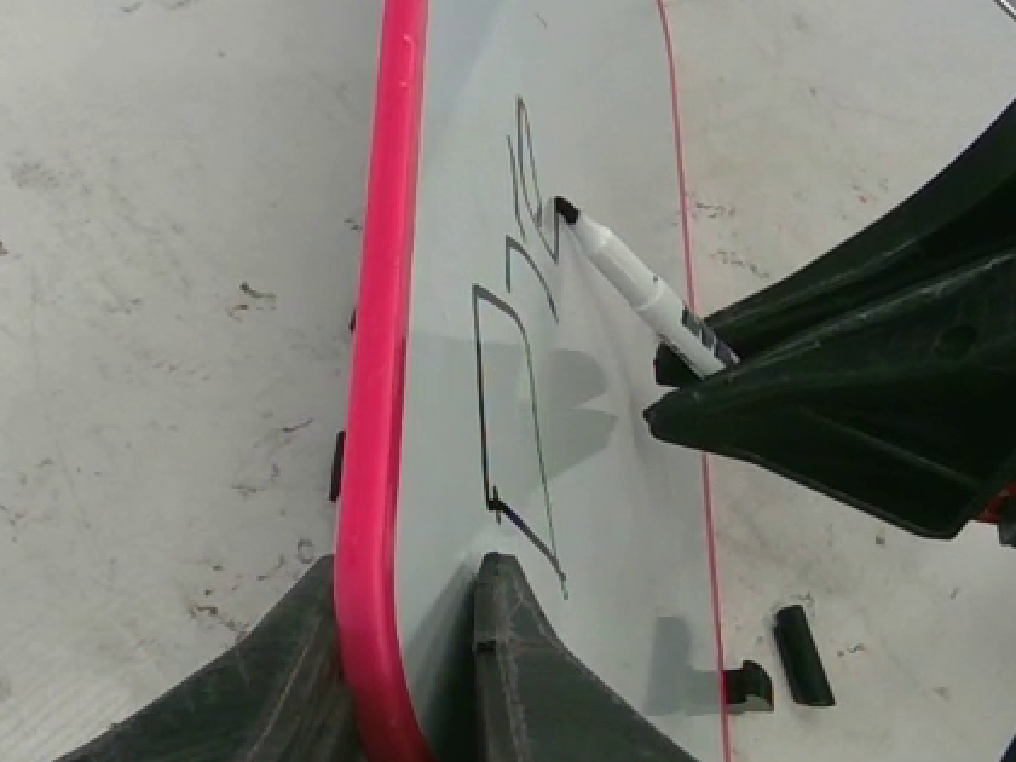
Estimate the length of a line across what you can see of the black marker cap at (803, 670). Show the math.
Actual size: about 4.2 cm
Edge pixels: (783, 607), (816, 708)
Size in pixels = sqrt((816 - 783)^2 + (708 - 607)^2) = 106 px
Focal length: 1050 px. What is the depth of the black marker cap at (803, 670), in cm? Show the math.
Distance from the camera = focal length * actual size / size in pixels = 1050 * 4.2 / 106 = 41.6 cm
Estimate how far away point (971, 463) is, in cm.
24.7
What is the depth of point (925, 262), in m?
0.24
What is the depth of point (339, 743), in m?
0.10
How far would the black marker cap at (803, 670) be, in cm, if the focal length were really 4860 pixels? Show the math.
Distance from the camera = focal length * actual size / size in pixels = 4860 * 4.2 / 106 = 192.6 cm
